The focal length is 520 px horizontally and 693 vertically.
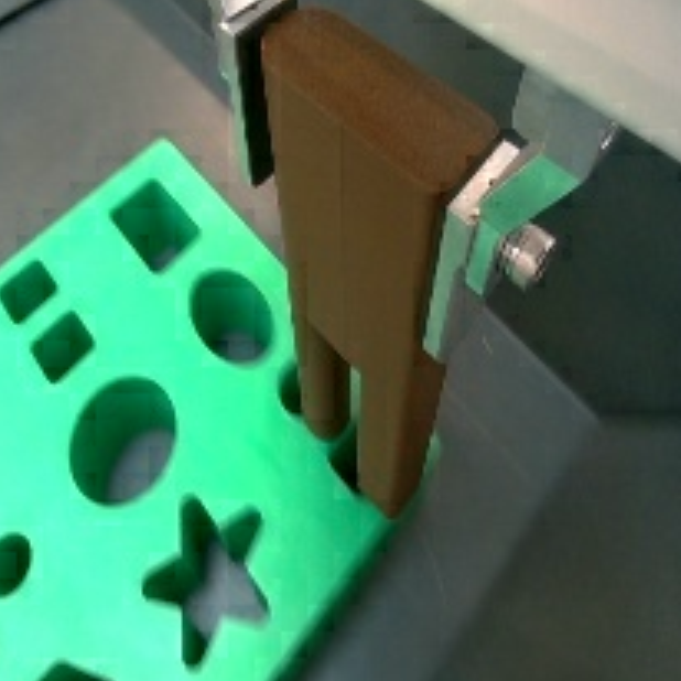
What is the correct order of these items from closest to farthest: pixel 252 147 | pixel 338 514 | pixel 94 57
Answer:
pixel 252 147 < pixel 338 514 < pixel 94 57

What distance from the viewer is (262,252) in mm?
297

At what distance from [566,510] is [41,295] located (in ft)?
1.034

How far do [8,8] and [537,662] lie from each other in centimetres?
55.8

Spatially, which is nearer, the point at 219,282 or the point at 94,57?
the point at 219,282

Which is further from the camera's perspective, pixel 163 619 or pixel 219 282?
pixel 219 282

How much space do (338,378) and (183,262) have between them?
0.428 feet

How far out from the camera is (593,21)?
0.069 meters

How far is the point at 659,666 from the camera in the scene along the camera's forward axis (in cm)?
19.9

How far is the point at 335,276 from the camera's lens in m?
0.150

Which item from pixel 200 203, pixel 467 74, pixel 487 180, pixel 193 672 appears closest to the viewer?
pixel 487 180

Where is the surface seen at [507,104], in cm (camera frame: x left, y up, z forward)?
(-8.9, 9.5, 27.6)

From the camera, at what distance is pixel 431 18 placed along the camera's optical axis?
0.287 m

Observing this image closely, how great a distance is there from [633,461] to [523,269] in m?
0.218

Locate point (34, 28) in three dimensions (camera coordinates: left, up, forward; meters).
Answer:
(0.276, 0.212, 0.452)

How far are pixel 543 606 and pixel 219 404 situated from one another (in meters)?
0.172

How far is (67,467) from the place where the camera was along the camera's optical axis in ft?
0.791

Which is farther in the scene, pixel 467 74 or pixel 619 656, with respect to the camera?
pixel 467 74

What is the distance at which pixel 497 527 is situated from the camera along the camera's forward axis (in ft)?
0.946

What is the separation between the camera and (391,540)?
28.3 centimetres

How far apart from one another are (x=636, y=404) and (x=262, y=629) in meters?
0.225

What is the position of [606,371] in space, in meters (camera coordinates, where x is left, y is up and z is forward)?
(-0.154, -0.014, 0.302)

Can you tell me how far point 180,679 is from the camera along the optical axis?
20.7 centimetres
